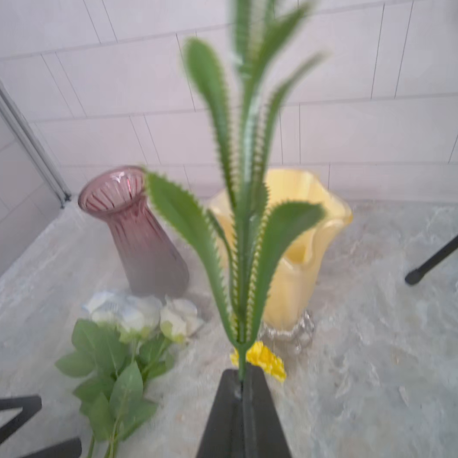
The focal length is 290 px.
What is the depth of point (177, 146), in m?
0.68
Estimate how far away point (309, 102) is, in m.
0.54
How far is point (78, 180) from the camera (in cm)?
84.5
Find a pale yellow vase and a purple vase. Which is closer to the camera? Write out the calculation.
Pale yellow vase: at (293, 185), depth ≈ 34.5 cm
Purple vase: at (112, 197), depth ≈ 43.5 cm
Depths: 34.5 < 43.5
Closer: pale yellow vase
